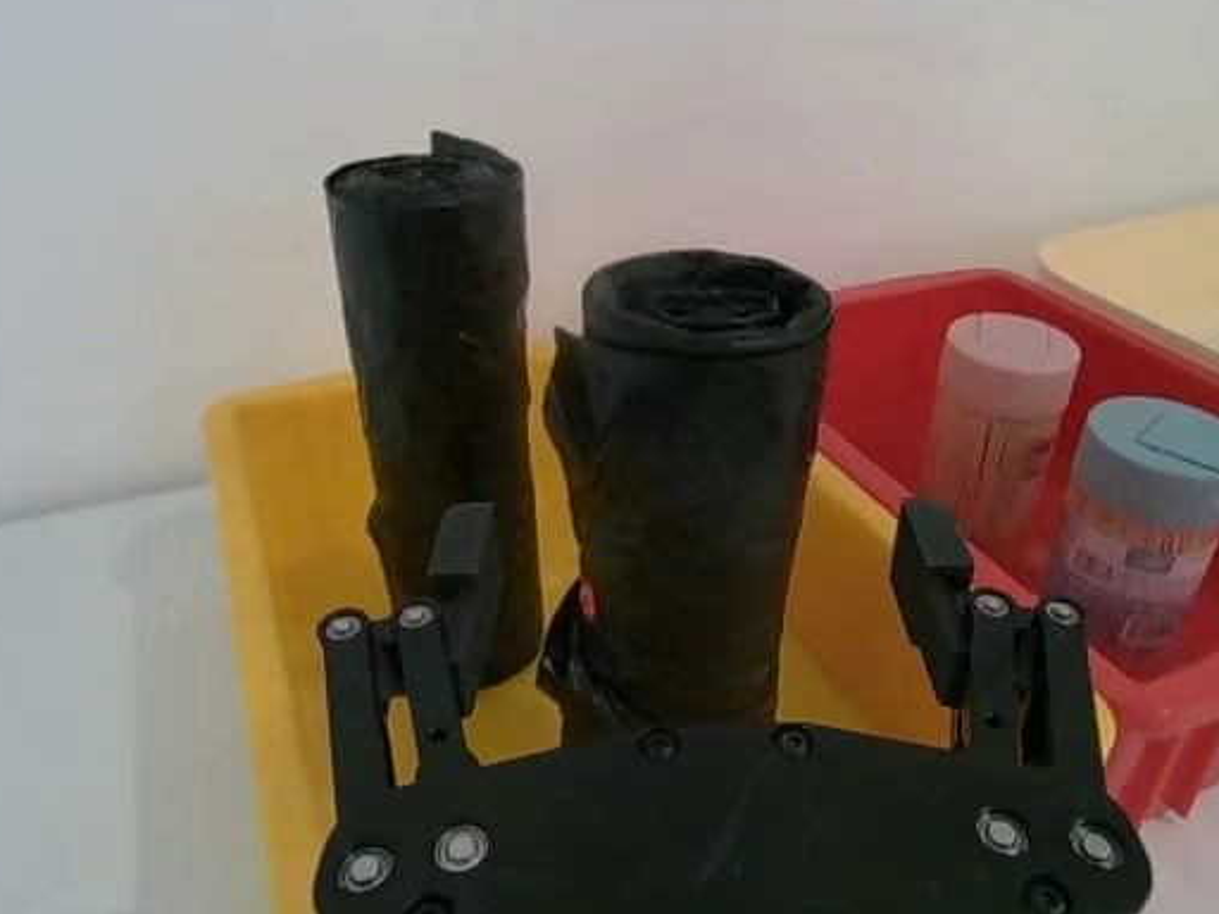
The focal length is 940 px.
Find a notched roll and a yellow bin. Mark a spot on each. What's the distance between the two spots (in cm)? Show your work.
Notched roll: pixel (432, 348), depth ≈ 23.1 cm
Yellow bin: pixel (263, 589), depth ≈ 23.7 cm
Gap across the image ≈ 7.5 cm
Depth gap = 23.7 − 23.1 = 0.6 cm
Straight-line distance = √(gap across the image² + depth gap²) = √(7.5² + 0.6²) = 7.5 cm
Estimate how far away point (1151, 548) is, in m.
0.293
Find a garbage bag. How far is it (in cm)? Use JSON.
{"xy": [689, 420], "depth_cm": 16.2}
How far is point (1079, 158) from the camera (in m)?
0.554
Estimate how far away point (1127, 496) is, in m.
0.290
